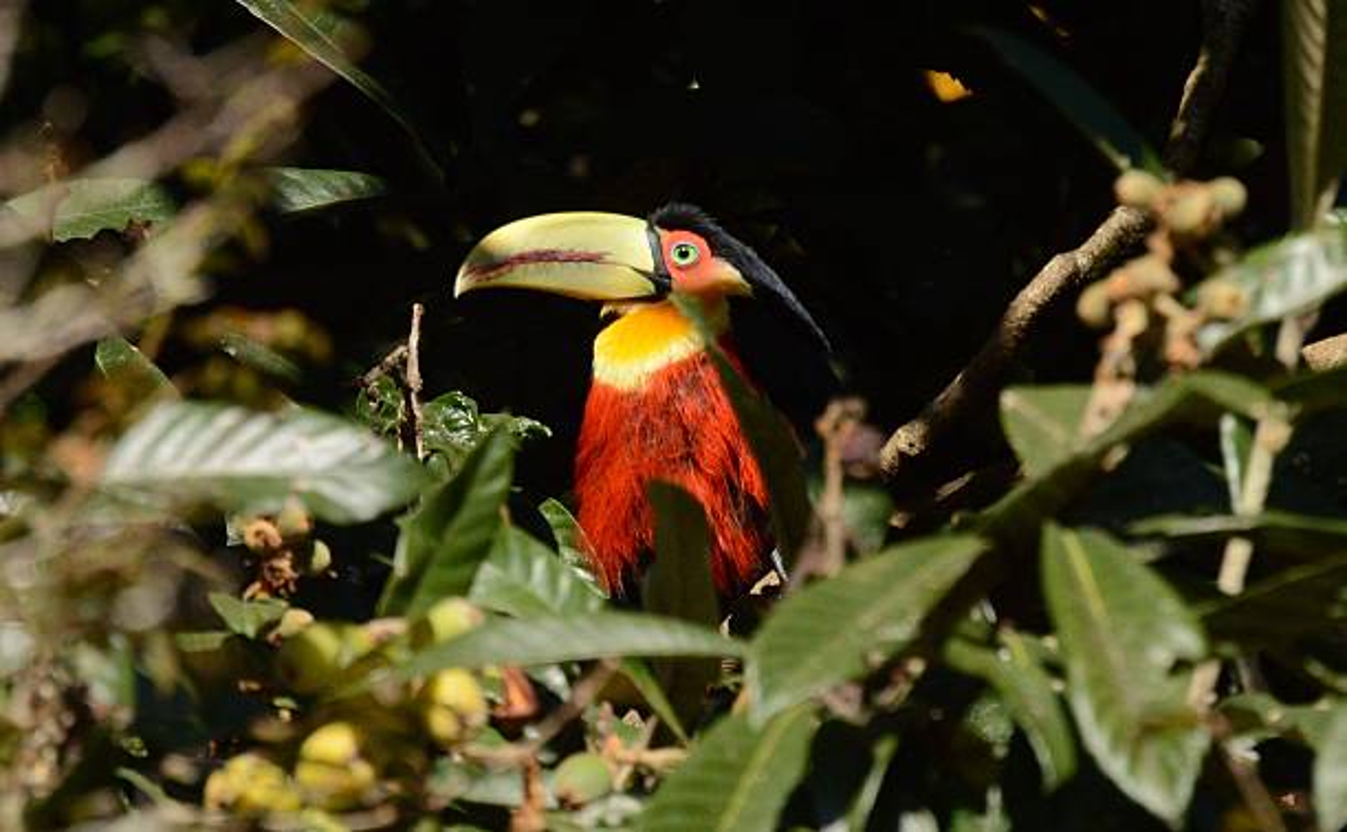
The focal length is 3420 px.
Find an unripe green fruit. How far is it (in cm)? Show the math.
Position in the image: (252, 786)
Edges: (205, 784), (298, 793)
Apparent size = √((298 − 205)² + (793 − 784)²) = 93 px
Actual size ≈ 3.4 cm
Distance from the camera = focal length × actual size / apparent size = 3420 × 3.4 / 93 = 125.0 cm
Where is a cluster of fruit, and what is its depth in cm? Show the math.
Position in the image: (355, 716)
Edges: (210, 808), (480, 619)
Apparent size = √((480 − 210)² + (808 − 619)²) = 330 px
Actual size ≈ 12.5 cm
Distance from the camera = focal length × actual size / apparent size = 3420 × 12.5 / 330 = 129.5 cm
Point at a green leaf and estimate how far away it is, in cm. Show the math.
Position in the image: (568, 639)
Edges: (397, 670), (740, 643)
Apparent size = √((740 − 397)² + (670 − 643)²) = 344 px
Actual size ≈ 12.8 cm
Distance from the camera = focal length × actual size / apparent size = 3420 × 12.8 / 344 = 127.3 cm
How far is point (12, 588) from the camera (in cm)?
124.3
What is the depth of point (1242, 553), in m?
1.321
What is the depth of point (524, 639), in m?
1.259
